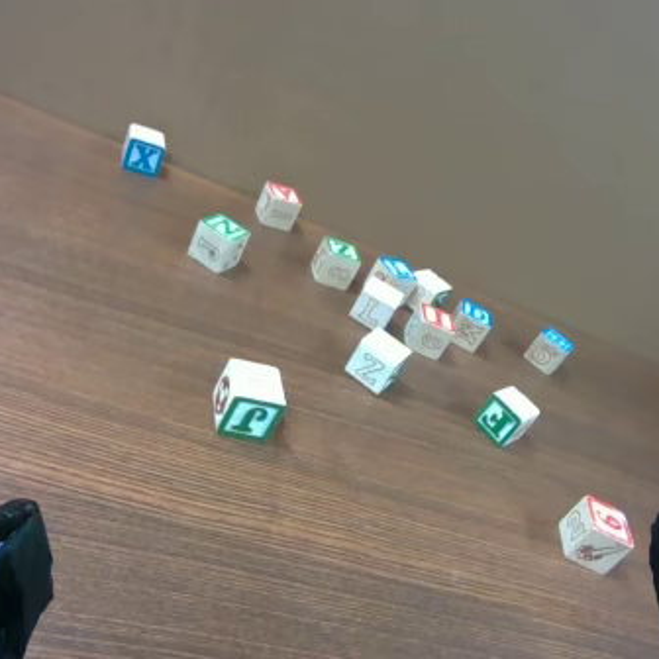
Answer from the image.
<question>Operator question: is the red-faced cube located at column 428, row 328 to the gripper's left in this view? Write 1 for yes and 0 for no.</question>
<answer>0</answer>
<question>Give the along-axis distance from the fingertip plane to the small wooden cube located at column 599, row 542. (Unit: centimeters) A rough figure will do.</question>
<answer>about 21 centimetres</answer>
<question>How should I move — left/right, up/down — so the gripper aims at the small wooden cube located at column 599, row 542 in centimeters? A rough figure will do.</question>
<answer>14 centimetres to the right and 22 centimetres down</answer>
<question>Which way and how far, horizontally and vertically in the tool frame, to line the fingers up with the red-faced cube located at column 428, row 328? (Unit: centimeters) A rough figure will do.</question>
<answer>5 centimetres to the right and 16 centimetres down</answer>
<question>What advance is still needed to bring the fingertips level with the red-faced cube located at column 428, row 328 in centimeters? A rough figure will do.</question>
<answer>about 38 centimetres</answer>
